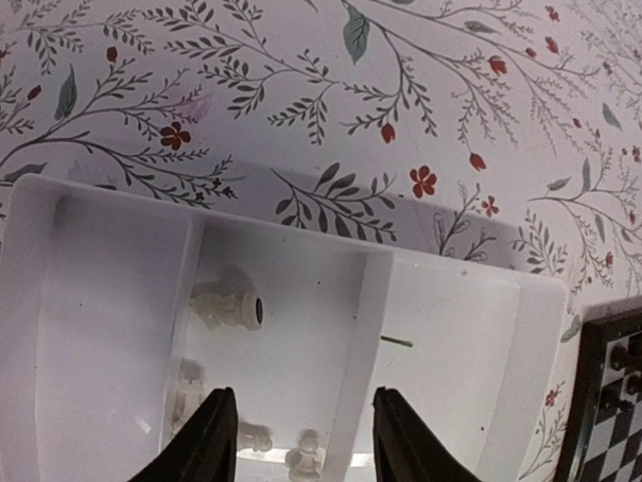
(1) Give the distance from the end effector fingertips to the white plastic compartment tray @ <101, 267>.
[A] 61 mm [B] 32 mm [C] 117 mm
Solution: C
